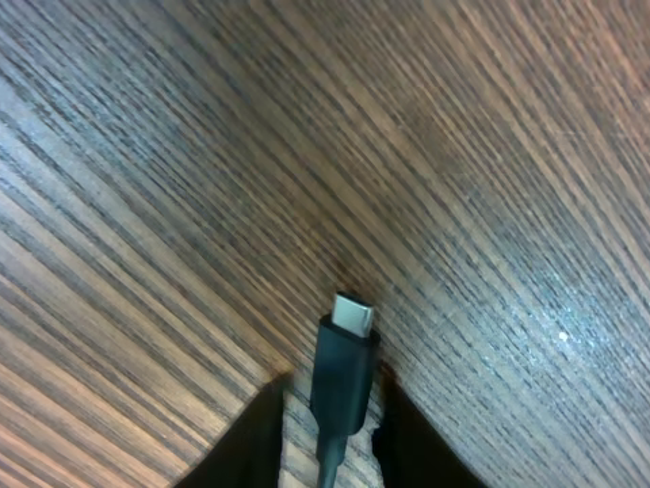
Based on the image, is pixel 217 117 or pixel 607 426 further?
pixel 607 426

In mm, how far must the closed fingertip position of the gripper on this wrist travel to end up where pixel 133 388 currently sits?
45

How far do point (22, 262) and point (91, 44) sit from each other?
45mm

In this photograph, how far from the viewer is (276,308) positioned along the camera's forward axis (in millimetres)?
88

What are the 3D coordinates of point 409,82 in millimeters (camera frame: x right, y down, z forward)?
(14, -26, 70)

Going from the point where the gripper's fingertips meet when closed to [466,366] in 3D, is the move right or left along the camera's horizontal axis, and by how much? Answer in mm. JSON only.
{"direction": "right", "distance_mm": 28}

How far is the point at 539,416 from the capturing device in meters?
0.095

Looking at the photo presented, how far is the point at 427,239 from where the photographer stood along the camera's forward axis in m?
0.081

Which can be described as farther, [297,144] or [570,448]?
[570,448]

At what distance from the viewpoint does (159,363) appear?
0.095 m

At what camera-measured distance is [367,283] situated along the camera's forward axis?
85mm

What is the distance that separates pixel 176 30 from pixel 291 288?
0.159ft

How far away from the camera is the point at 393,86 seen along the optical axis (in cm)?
7.1

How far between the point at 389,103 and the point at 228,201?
0.108 feet

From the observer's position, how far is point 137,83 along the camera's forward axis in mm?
73

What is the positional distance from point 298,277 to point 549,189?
48 mm

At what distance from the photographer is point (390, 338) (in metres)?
0.089

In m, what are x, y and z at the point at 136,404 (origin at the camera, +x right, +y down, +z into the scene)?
(-0.043, 0.037, 0.100)

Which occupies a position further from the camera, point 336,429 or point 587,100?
point 336,429

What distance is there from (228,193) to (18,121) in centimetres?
3.8

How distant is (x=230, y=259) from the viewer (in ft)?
0.277

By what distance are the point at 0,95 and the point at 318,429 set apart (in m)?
0.090

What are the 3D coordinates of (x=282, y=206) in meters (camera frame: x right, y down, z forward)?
(-0.008, -0.007, 0.080)

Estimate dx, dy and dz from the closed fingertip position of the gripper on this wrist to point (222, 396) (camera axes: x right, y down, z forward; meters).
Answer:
(-0.024, -0.001, 0.003)
